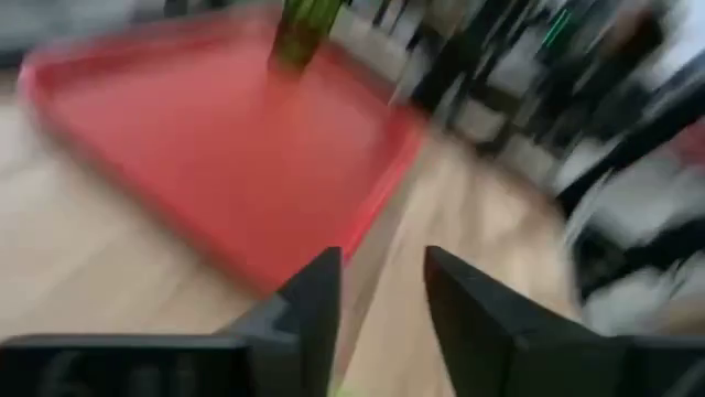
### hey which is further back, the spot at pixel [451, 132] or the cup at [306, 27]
The spot at pixel [451, 132] is deeper.

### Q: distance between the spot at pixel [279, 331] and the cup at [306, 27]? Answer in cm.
Approximately 56.3 centimeters.

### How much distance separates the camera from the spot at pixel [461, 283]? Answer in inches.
Around 3.1 inches.

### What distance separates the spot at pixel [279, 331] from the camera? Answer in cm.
Around 5.7 centimeters.

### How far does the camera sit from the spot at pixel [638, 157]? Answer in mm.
About 645 millimeters from the camera.

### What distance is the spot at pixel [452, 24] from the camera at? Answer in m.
Roughly 0.641 meters.

